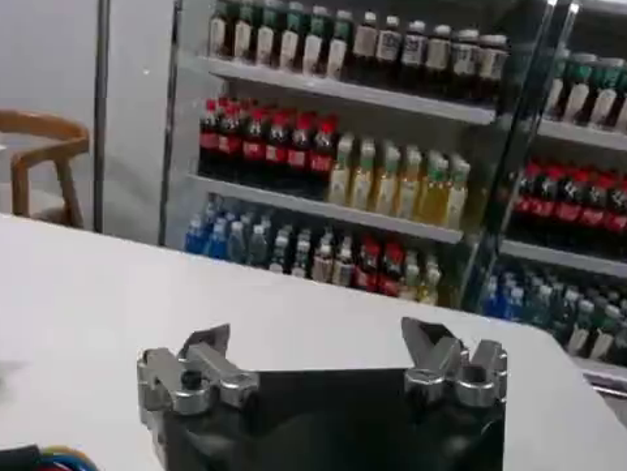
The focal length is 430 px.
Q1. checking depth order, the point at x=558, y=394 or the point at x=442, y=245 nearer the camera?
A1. The point at x=558, y=394, I think.

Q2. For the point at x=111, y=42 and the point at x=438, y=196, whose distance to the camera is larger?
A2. The point at x=111, y=42, by depth.

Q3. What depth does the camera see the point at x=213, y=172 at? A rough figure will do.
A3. Around 1.4 metres.

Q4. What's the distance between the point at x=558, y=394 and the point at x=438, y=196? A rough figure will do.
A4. The distance is about 0.9 metres.

